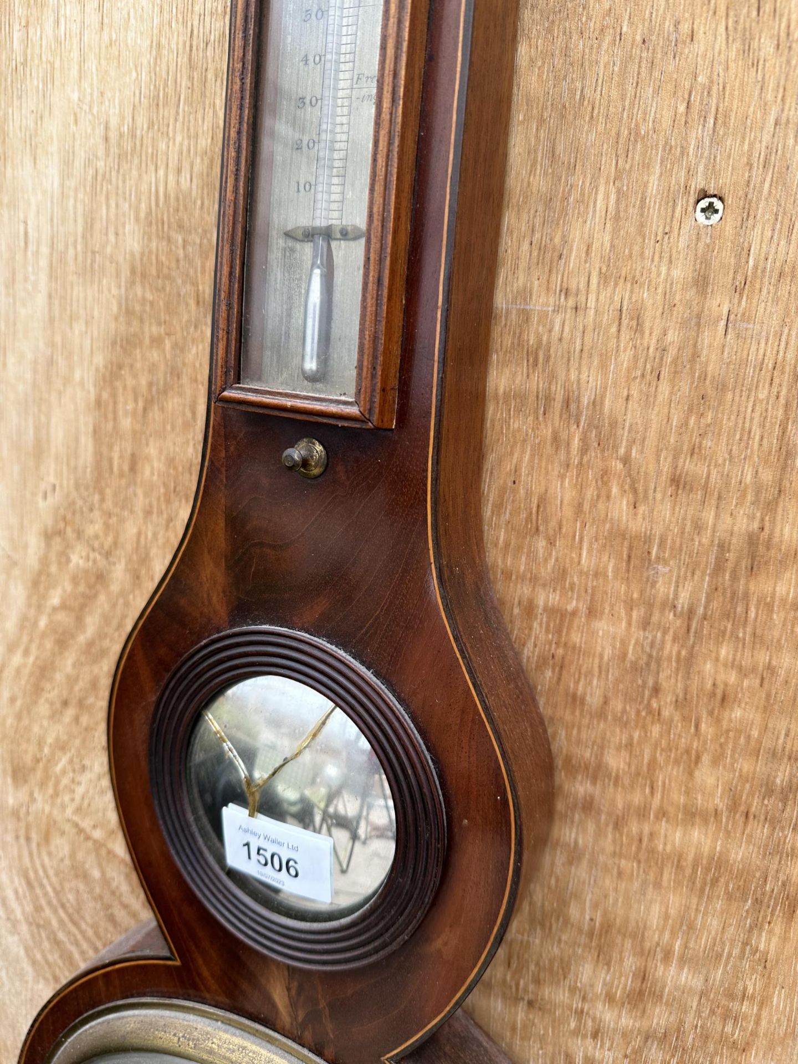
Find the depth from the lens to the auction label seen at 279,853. Maybe 342 mm.
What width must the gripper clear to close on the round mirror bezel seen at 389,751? Just about 93 mm.
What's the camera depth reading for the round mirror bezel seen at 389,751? Looks like 322 mm.
